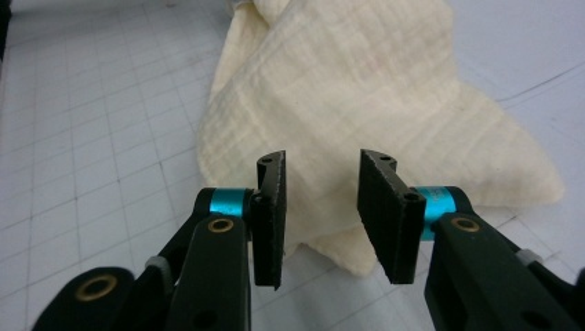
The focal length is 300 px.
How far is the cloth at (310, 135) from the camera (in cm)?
17.4
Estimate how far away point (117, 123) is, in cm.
19.4
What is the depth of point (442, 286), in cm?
6.5
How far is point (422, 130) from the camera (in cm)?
16.0
